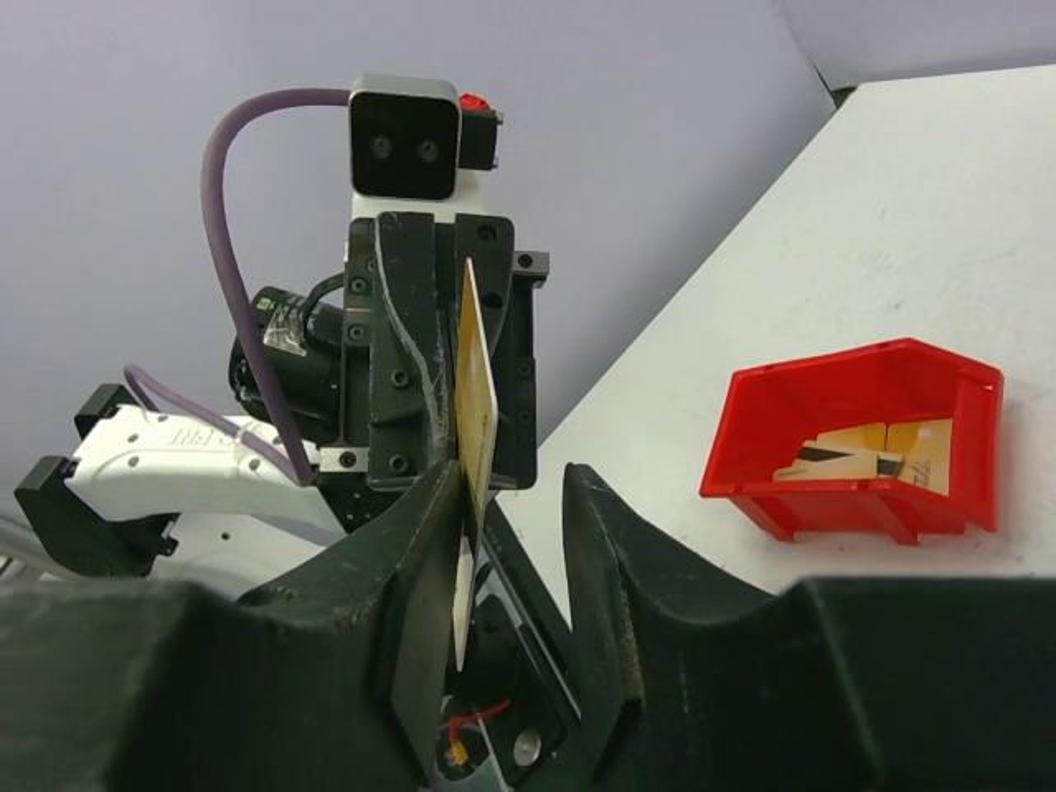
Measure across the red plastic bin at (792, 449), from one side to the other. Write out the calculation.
Actual span ≈ 13.0 cm
Edges: (847, 531), (855, 348)
Apparent span = √((855 - 847)² + (531 - 348)²) = 183 px
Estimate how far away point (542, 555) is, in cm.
70.2
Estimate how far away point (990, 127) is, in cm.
60.8
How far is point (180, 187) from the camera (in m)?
0.658
